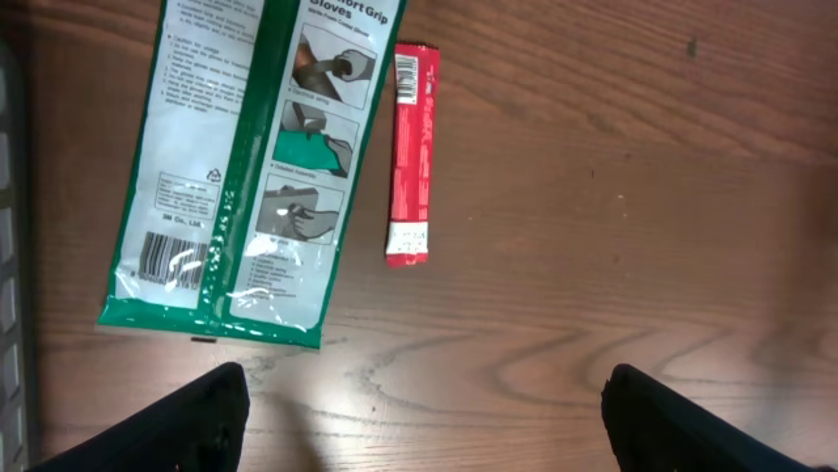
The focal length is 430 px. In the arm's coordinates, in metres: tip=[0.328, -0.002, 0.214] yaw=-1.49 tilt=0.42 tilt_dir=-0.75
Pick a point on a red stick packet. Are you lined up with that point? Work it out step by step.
Red stick packet: pixel (410, 152)
Spot straight below the gripper: (324, 233)
Offset right in the image ≈ 0.062 m
Offset up in the image ≈ 0.054 m
Image right, in the arm's axes = (cos(yaw), sin(yaw)) = (cos(-1.49), sin(-1.49)) = (0.081, -0.997)
Image up, in the arm's axes = (-sin(yaw), cos(yaw)) = (0.997, 0.081)
Move = offset right × image right + offset up × image up = 0.062 × (0.081, -0.997) + 0.054 × (0.997, 0.081) = (0.059, -0.057) m
Goal = tip + move = (0.328, -0.002) + (0.059, -0.057) = (0.387, -0.059) m
Distance to move = √(0.059² + (-0.057)²) = 0.082 m
Lined up (within 0.02 m)? 0.082 ≥ 0.02, so no
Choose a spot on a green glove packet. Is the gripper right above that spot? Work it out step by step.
Green glove packet: pixel (235, 157)
Spot straight below the gripper: (324, 233)
Offset right in the image ≈ -0.053 m
Offset up in the image ≈ 0.049 m
Image right, in the arm's axes = (cos(yaw), sin(yaw)) = (cos(-1.49), sin(-1.49)) = (0.081, -0.997)
Image up, in the arm's axes = (-sin(yaw), cos(yaw)) = (0.997, 0.081)
Move = offset right × image right + offset up × image up = -0.053 × (0.081, -0.997) + 0.049 × (0.997, 0.081) = (0.045, 0.057) m
Goal = tip + move = (0.328, -0.002) + (0.045, 0.057) = (0.373, 0.055) m
Distance to move = √(0.045² + 0.057²) = 0.073 m
Lined up (within 0.02 m)? 0.073 ≥ 0.02, so no
